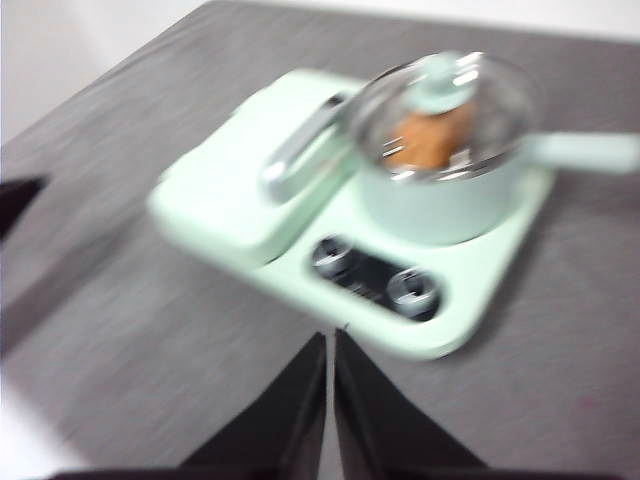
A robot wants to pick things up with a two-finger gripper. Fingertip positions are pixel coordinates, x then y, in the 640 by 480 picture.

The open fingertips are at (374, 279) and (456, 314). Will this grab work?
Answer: Yes

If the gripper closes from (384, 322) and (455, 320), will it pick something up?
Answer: No

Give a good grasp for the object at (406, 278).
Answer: [[383, 294], [452, 292]]

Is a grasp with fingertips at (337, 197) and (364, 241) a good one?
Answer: No

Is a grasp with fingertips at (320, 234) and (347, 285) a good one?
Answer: Yes

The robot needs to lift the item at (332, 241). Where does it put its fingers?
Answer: [[310, 242], [358, 269]]

